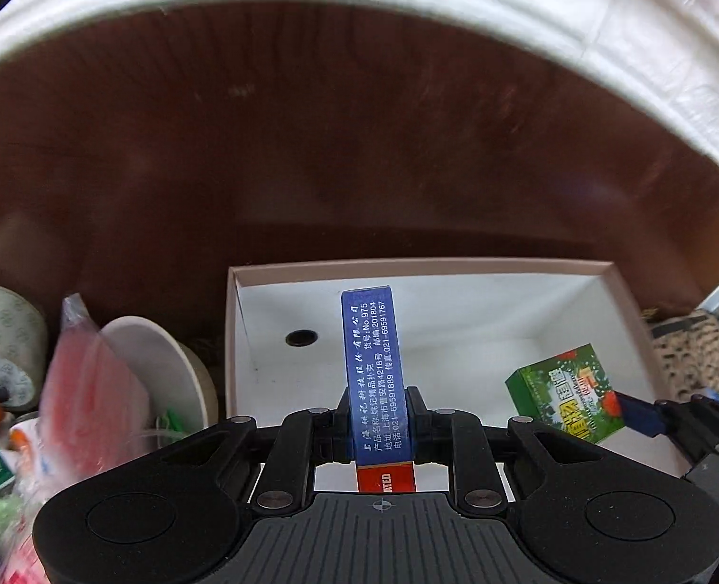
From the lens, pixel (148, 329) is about 17.7 cm away.
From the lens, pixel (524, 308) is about 23.8 cm away.
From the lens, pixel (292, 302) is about 17.9 cm away.
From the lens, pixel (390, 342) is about 11.6 cm away.
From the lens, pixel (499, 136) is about 13.5 cm away.
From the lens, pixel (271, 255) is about 17.1 cm away.
